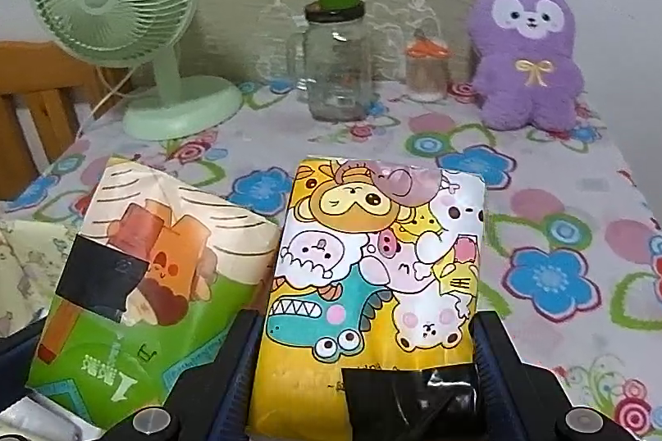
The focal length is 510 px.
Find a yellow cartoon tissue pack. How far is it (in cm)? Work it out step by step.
Pixel: (380, 283)
Endpoints: (267, 296), (472, 316)
Size in the image = sqrt((472 - 267)**2 + (316 - 296)**2) = 206 px
True size ~ 4.5 cm
Distance = focal length * true size / size in the image = 510 * 4.5 / 206 = 11.1 cm
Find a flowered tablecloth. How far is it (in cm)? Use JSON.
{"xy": [544, 283], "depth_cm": 37.6}
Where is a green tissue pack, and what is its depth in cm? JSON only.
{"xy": [142, 283], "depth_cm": 11.5}
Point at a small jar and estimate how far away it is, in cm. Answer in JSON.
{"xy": [425, 63], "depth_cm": 61.4}
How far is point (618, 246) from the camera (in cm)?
40.5
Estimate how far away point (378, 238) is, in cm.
11.8
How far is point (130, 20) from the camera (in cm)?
47.9
